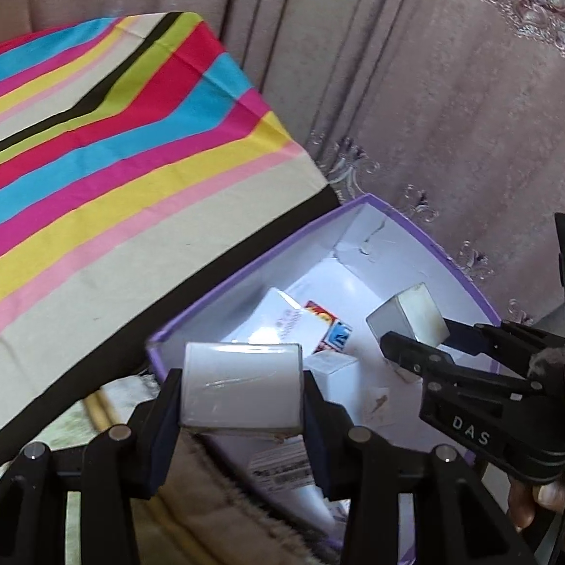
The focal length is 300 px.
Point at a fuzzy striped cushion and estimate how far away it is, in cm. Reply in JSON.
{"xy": [189, 507], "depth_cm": 11.5}
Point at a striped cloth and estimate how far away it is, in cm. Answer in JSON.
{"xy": [42, 190], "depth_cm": 24.0}
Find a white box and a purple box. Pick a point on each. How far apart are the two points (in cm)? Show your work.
White box: pixel (242, 385), depth ≈ 10.9 cm
Purple box: pixel (408, 224), depth ≈ 31.0 cm
Gap across the image ≈ 23.4 cm
Depth gap = 31.0 - 10.9 = 20.1 cm
Straight-line distance = sqrt(gap across the image^2 + depth gap^2) = sqrt(23.4^2 + 20.1^2) = 30.8 cm
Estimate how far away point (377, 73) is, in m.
0.625
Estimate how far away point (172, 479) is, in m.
0.124
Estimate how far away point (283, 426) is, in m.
0.104
